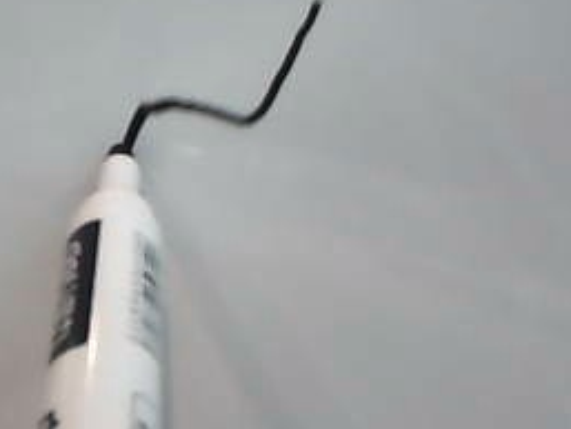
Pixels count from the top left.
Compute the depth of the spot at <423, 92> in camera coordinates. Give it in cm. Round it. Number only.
15
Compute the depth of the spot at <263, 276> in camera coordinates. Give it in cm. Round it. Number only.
17
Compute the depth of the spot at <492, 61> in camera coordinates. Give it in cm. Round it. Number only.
15
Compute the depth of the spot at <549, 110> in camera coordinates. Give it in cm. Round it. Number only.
15
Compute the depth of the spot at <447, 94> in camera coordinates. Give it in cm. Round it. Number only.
15
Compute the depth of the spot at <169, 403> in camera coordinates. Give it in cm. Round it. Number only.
19
